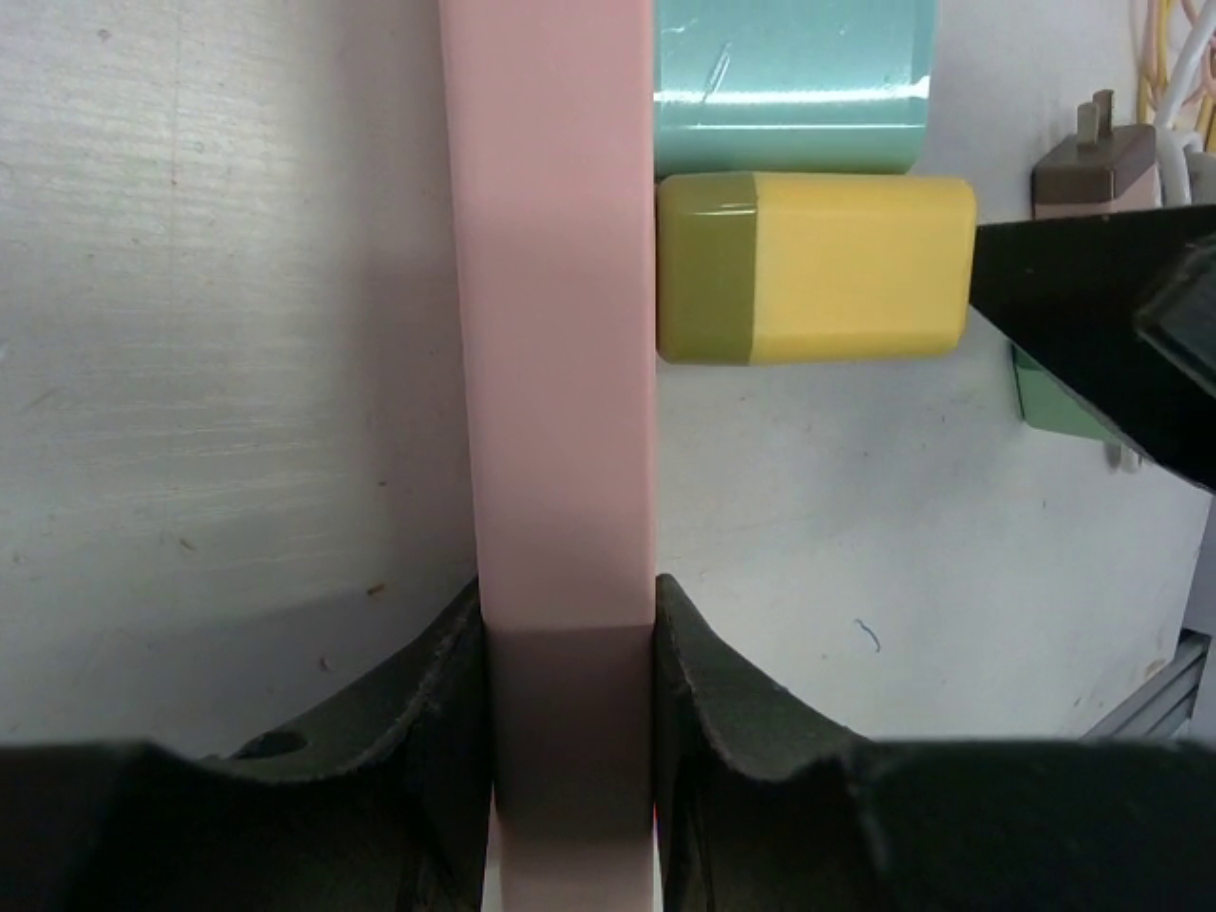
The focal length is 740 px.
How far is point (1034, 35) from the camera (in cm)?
24.1
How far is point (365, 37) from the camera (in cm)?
11.5
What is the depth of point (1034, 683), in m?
0.366
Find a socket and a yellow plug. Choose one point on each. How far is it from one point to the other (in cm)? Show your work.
Socket: pixel (1097, 175), depth ≈ 24.3 cm
Yellow plug: pixel (817, 266), depth ≈ 11.0 cm
Offset across the image ≈ 14.5 cm
Depth offset = 24.3 - 11.0 = 13.3 cm
Straight-line distance = sqrt(offset across the image^2 + depth offset^2) = sqrt(14.5^2 + 13.3^2) = 19.7 cm
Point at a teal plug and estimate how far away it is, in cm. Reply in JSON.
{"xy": [798, 76], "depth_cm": 11.0}
